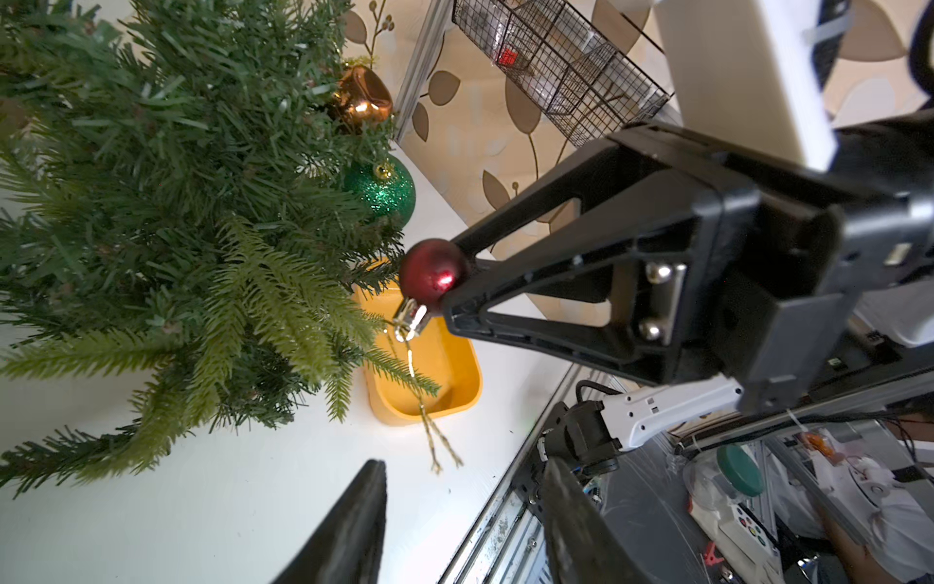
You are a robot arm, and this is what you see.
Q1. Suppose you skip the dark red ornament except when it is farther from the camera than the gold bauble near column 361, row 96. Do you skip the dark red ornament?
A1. yes

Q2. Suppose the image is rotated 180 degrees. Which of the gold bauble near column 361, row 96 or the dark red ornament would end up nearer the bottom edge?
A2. the gold bauble

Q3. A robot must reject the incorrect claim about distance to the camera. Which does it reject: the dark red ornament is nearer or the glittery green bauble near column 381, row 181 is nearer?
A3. the glittery green bauble is nearer

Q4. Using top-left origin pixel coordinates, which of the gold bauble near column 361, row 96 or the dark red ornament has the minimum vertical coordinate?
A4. the gold bauble

